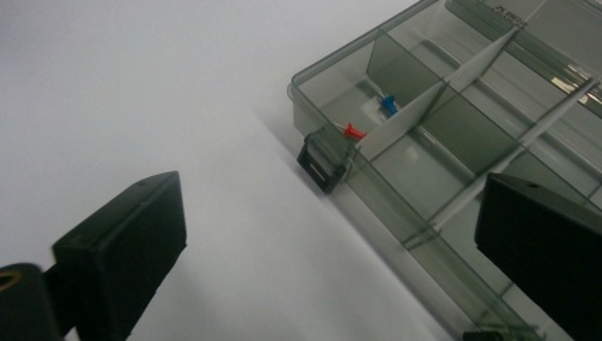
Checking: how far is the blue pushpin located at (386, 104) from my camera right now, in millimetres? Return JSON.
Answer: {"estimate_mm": 193}
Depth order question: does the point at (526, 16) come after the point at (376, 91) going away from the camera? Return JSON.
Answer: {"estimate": true}
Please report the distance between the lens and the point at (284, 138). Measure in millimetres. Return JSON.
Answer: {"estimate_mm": 189}
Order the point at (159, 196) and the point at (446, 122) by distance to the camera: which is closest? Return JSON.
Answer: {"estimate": "point at (159, 196)"}
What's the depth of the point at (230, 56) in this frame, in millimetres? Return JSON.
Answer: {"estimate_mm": 215}
